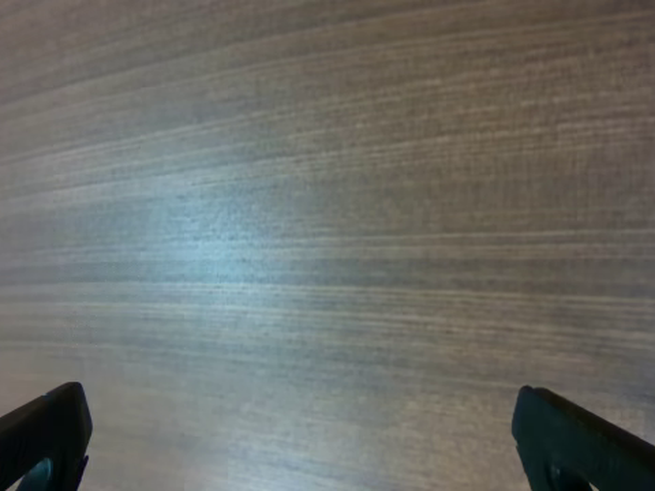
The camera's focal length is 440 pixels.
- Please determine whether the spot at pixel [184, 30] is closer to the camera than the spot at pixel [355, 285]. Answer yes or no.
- no
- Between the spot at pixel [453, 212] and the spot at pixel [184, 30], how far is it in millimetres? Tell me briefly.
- Approximately 186mm.
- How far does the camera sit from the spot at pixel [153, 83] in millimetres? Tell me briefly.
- Close to 264mm.
